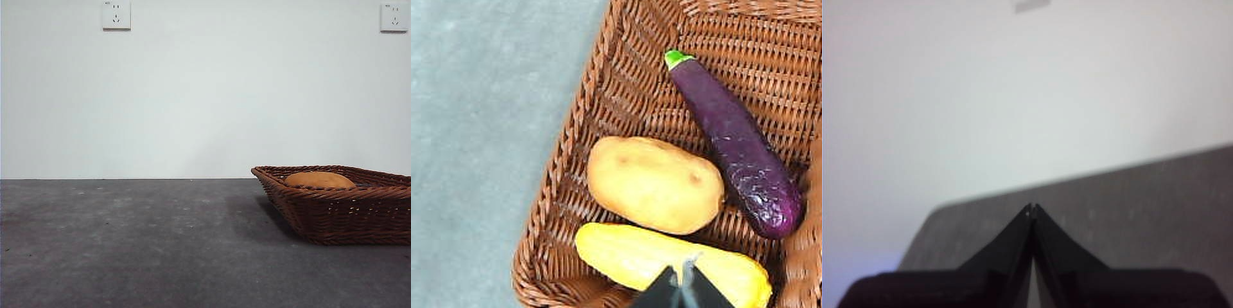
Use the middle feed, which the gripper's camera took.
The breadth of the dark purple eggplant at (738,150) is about 3 cm.
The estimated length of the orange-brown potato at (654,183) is 9 cm.
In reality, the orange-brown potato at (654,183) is 6 cm wide.
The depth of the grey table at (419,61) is 50 cm.
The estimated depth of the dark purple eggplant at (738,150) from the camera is 36 cm.
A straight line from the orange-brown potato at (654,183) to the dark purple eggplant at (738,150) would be 6 cm long.
